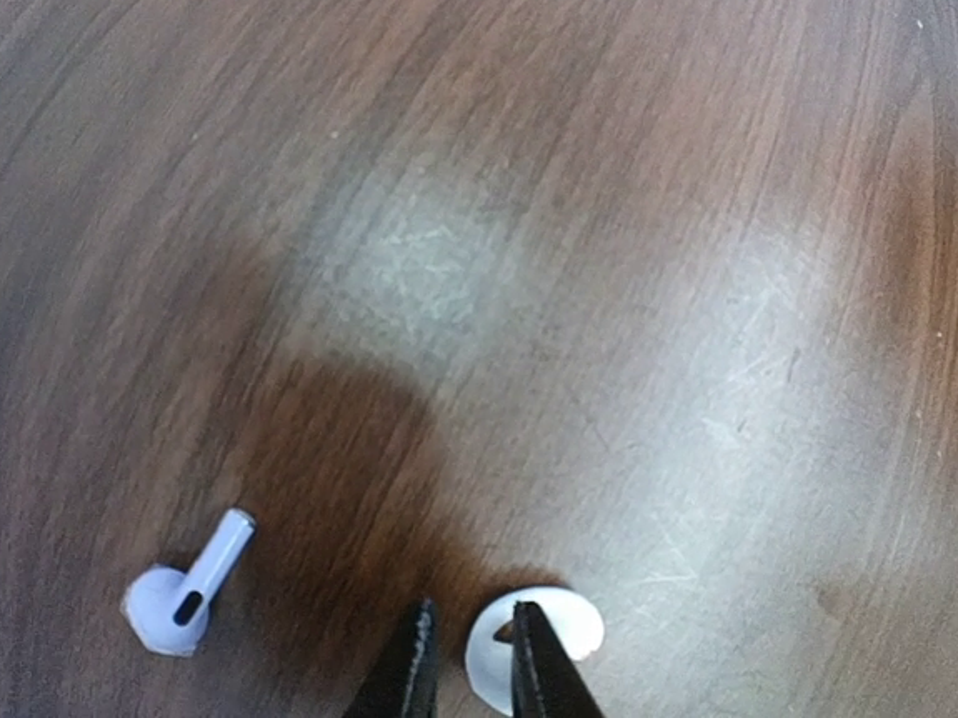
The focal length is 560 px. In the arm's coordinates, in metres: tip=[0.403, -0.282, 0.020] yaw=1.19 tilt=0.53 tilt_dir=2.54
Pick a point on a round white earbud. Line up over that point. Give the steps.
Round white earbud: pixel (577, 630)
Spot straight below the gripper: (470, 610)
Gap right in the image ~ 0.021 m
Gap up in the image ~ -0.004 m
Image right, in the arm's axes = (cos(yaw), sin(yaw)) = (cos(1.19), sin(1.19)) = (0.372, 0.928)
Image up, in the arm's axes = (-sin(yaw), cos(yaw)) = (-0.928, 0.372)
Move = gap right * image right + gap up * image up = 0.021 * (0.372, 0.928) + (-0.004) * (-0.928, 0.372) = (0.012, 0.018) m
New position = tip + move = (0.403, -0.282) + (0.012, 0.018) = (0.415, -0.264) m
Length of the move = sqrt(0.012**2 + 0.018**2) = 0.022 m
Already lined up (within 0.02 m)? 0.022 >= 0.02, so no
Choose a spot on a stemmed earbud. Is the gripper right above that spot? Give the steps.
Stemmed earbud: pixel (189, 595)
Spot straight below the gripper: (470, 610)
Gap right in the image ~ -0.052 m
Gap up in the image ~ 0.006 m
Image right, in the arm's axes = (cos(yaw), sin(yaw)) = (cos(1.19), sin(1.19)) = (0.372, 0.928)
Image up, in the arm's axes = (-sin(yaw), cos(yaw)) = (-0.928, 0.372)
Move = gap right * image right + gap up * image up = -0.052 * (0.372, 0.928) + 0.006 * (-0.928, 0.372) = (-0.025, -0.046) m
New position = tip + move = (0.403, -0.282) + (-0.025, -0.046) = (0.378, -0.328) m
Length of the move = sqrt((-0.025)**2 + (-0.046)**2) = 0.052 m
Lined up (within 0.02 m)? 0.052 >= 0.02, so no
